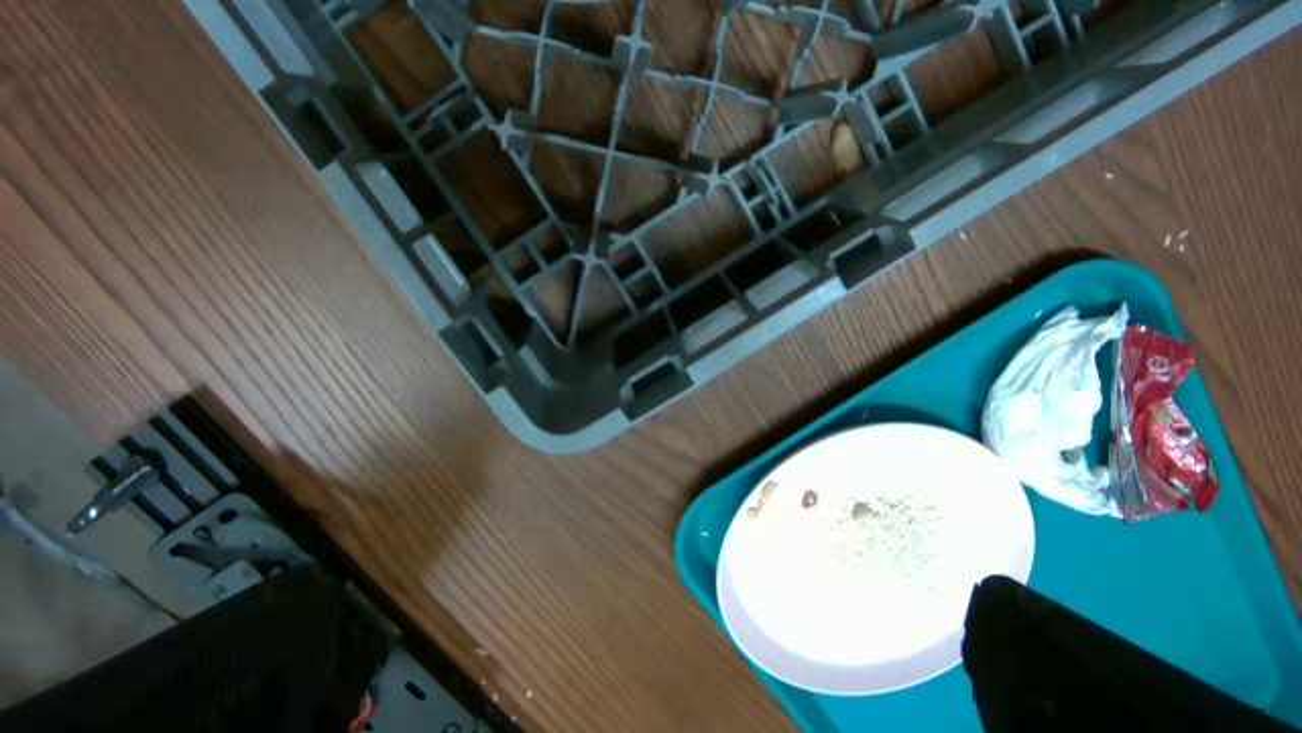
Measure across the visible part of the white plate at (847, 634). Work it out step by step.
True span: about 18.5 cm
Opposite edges: (773, 675), (969, 438)
Span in the image = sqrt((969 - 773)^2 + (675 - 438)^2) = 308 px
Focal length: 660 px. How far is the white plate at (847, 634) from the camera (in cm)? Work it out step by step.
Depth = focal length * true span / span in the image = 660 * 18.5 / 308 = 39.6 cm
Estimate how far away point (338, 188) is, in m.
0.221
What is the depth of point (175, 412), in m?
0.339
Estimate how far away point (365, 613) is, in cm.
36.7
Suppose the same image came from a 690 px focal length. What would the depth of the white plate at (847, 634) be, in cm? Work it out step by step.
Depth = focal length * true span / span in the image = 690 * 18.5 / 308 = 41.4 cm
